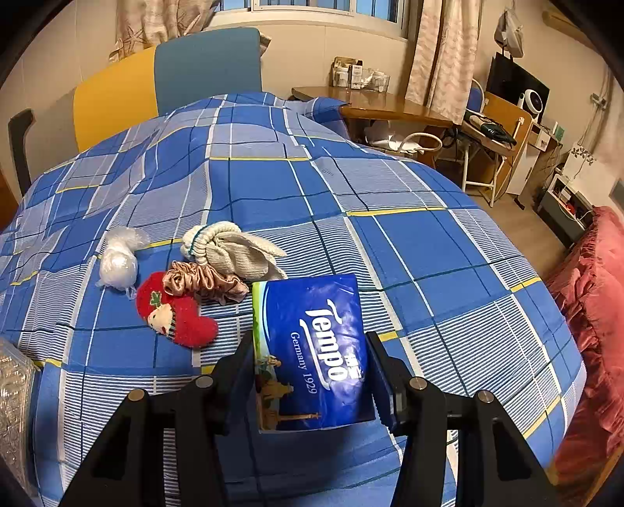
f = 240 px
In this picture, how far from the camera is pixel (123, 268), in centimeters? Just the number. 18.1
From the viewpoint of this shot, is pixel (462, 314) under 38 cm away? yes
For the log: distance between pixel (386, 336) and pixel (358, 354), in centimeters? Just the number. 10.4
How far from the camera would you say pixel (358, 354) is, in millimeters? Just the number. 98
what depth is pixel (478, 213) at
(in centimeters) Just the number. 32.0
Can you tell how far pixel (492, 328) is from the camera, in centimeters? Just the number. 19.2
